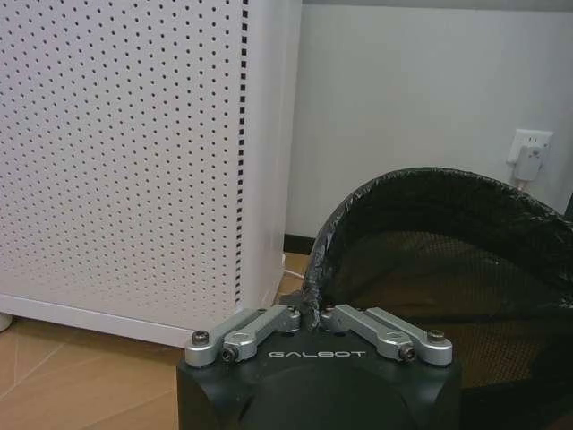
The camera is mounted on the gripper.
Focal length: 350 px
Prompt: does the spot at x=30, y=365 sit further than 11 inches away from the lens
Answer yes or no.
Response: Yes.

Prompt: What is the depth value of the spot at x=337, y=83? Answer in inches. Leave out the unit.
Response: 36.2

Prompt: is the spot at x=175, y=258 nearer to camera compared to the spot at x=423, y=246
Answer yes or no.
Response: No.

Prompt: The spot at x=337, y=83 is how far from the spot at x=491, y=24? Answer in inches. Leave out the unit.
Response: 14.7

